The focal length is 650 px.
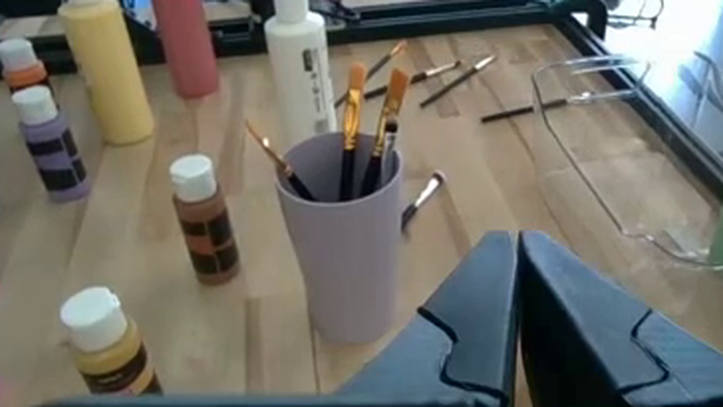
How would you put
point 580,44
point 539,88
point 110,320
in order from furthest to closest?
point 580,44
point 539,88
point 110,320

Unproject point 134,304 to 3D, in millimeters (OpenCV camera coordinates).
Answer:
(-160, 72, 501)

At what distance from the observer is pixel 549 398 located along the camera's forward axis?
0.276 ft

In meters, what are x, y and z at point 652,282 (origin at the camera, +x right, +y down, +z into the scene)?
(0.221, 0.061, 0.465)

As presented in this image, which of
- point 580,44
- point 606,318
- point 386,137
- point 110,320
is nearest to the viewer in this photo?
point 606,318

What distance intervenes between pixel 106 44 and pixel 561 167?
426 mm

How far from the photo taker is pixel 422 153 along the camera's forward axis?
618 mm

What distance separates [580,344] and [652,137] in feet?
2.004

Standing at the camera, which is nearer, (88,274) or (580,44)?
(88,274)

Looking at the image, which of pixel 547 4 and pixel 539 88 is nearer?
pixel 539 88

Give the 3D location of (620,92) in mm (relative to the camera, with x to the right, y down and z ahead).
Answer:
(288, -123, 674)

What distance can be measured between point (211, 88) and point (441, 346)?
0.707 metres

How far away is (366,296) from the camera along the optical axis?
42.8 centimetres

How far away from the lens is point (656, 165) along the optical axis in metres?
0.575

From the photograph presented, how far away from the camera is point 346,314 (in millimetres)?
438

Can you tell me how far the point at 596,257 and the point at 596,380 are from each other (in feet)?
1.504

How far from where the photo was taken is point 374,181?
0.411 m

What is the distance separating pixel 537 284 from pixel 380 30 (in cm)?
77.1

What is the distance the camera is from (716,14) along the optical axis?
2.669m

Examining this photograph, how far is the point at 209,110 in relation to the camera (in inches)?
28.06

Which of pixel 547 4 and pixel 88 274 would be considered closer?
pixel 88 274

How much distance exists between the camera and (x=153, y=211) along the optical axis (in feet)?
1.915

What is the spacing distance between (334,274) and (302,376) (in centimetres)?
7.4
